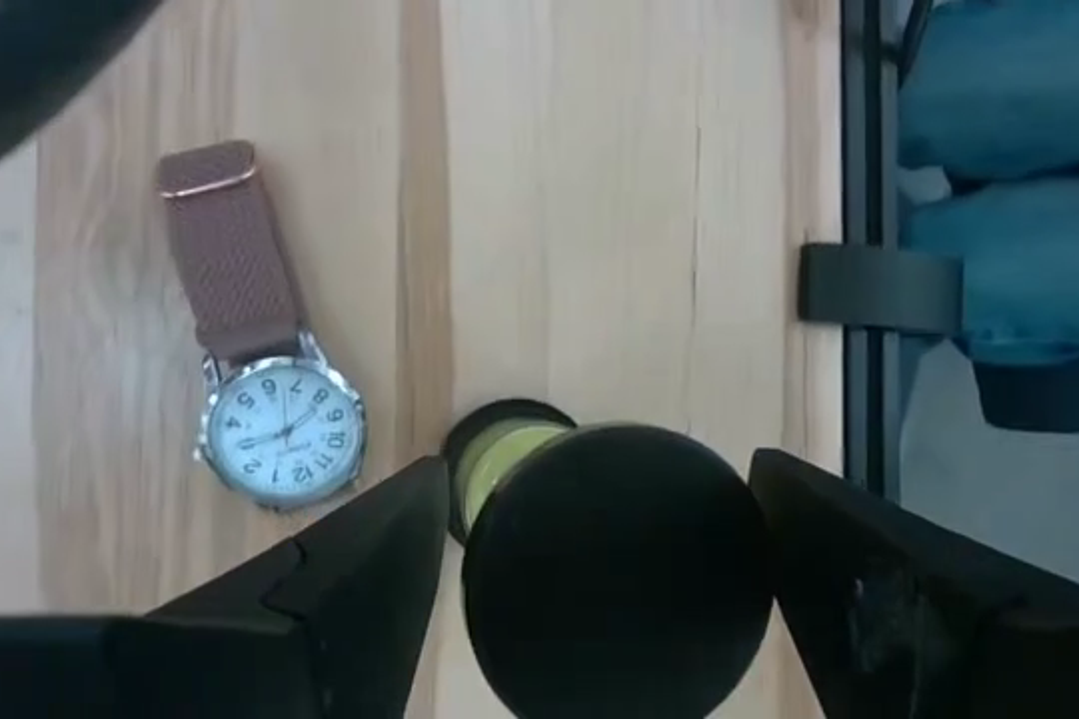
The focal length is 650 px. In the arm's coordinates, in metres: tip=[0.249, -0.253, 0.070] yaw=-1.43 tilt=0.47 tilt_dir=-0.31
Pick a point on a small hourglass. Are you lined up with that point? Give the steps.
Small hourglass: pixel (616, 570)
Where the gripper would land: (607, 478)
Gap right in the image ≈ -0.006 m
Gap up in the image ≈ -0.010 m
Image right, in the arm's axes = (cos(yaw), sin(yaw)) = (cos(-1.43), sin(-1.43)) = (0.140, -0.990)
Image up, in the arm's axes = (-sin(yaw), cos(yaw)) = (0.990, 0.140)
Move = gap right × image right + gap up × image up = -0.006 × (0.140, -0.990) + (-0.010) × (0.990, 0.140) = (-0.011, 0.005) m
Target = tip + move = (0.249, -0.253) + (-0.011, 0.005) = (0.238, -0.248) m
Distance to move = √((-0.011)² + 0.005²) = 0.012 m
Lined up (within 0.02 m)? 0.012 < 0.02, so yes
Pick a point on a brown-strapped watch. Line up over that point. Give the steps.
Brown-strapped watch: pixel (264, 380)
Where the gripper would land: (607, 478)
Gap right in the image ≈ -0.067 m
Gap up in the image ≈ 0.019 m
Image right, in the arm's axes = (cos(yaw), sin(yaw)) = (cos(-1.43), sin(-1.43)) = (0.140, -0.990)
Image up, in the arm's axes = (-sin(yaw), cos(yaw)) = (0.990, 0.140)
Move = gap right × image right + gap up × image up = -0.067 × (0.140, -0.990) + 0.019 × (0.990, 0.140) = (0.009, 0.069) m
Target = tip + move = (0.249, -0.253) + (0.009, 0.069) = (0.258, -0.184) m
Distance to move = √(0.009² + 0.069²) = 0.070 m
Lined up to begin with (within 0.02 m)? 0.070 ≥ 0.02, so no
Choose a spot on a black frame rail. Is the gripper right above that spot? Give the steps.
Black frame rail: pixel (864, 238)
Where the gripper would land: (607, 478)
Gap right in the image ≈ 0.114 m
Gap up in the image ≈ 0.069 m
Image right, in the arm's axes = (cos(yaw), sin(yaw)) = (cos(-1.43), sin(-1.43)) = (0.140, -0.990)
Image up, in the arm's axes = (-sin(yaw), cos(yaw)) = (0.990, 0.140)
Move = gap right × image right + gap up × image up = 0.114 × (0.140, -0.990) + 0.069 × (0.990, 0.140) = (0.084, -0.103) m
Target = tip + move = (0.249, -0.253) + (0.084, -0.103) = (0.333, -0.356) m
Distance to move = √(0.084² + (-0.103)²) = 0.133 m
Lined up (within 0.02 m)? 0.133 ≥ 0.02, so no
